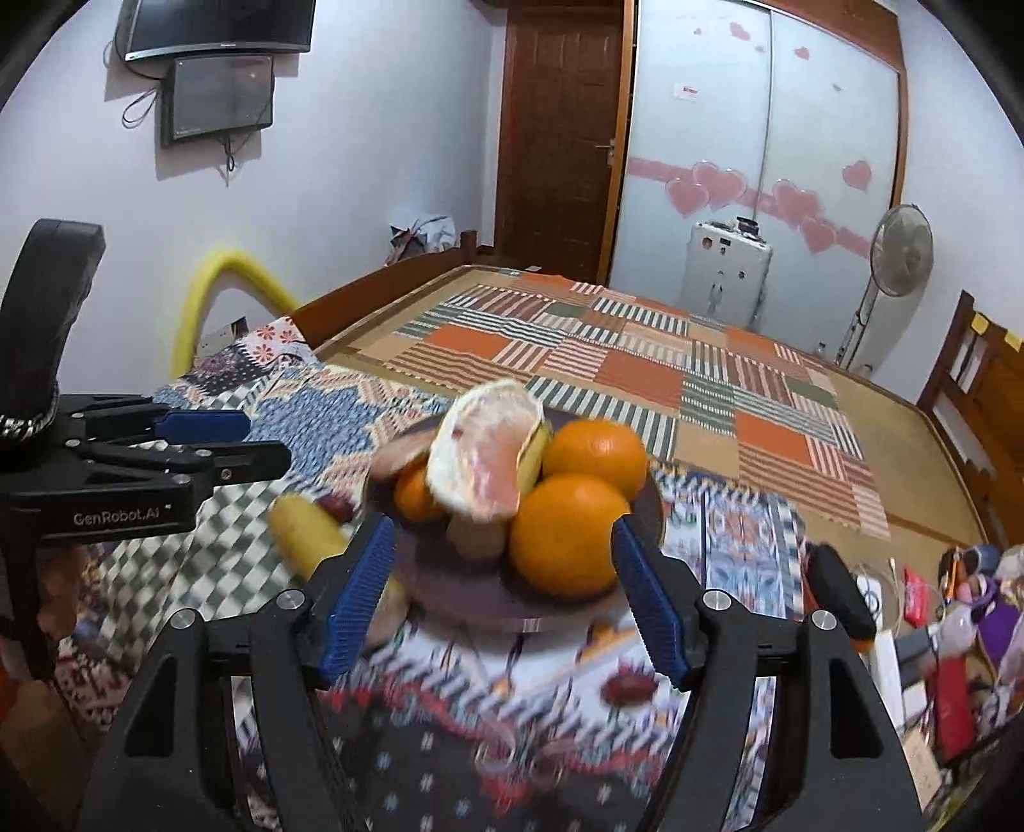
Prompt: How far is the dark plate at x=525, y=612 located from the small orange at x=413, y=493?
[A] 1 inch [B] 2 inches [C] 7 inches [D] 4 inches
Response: [D]

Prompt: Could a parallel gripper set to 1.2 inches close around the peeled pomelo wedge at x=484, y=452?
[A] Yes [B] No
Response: [B]

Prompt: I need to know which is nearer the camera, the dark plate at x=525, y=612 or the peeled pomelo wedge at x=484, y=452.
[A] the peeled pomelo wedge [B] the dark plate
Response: [B]

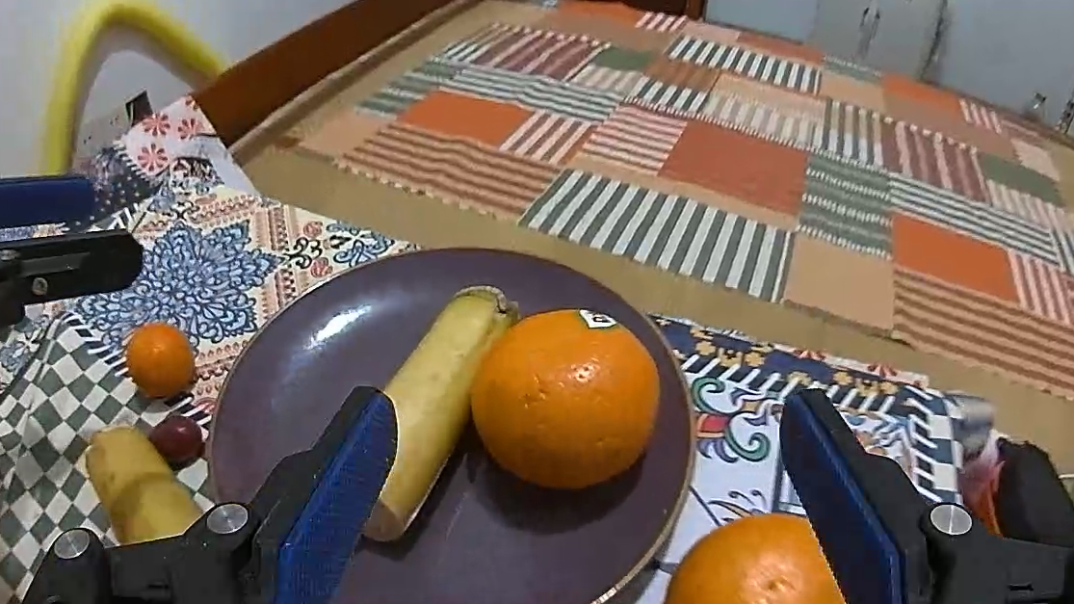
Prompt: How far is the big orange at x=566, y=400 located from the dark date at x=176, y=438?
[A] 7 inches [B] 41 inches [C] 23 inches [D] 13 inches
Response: [A]

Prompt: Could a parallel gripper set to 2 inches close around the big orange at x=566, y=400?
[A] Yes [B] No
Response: [B]

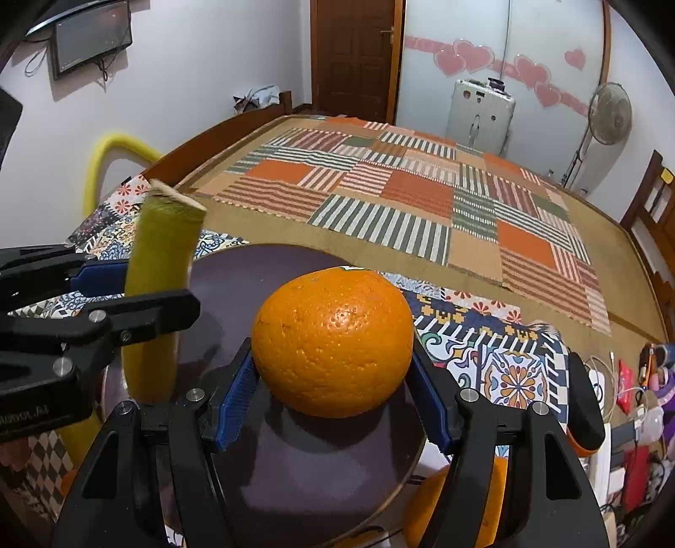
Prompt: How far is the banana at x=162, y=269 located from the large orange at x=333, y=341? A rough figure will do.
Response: 3 inches

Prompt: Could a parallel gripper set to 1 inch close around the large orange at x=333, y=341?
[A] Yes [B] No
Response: [B]

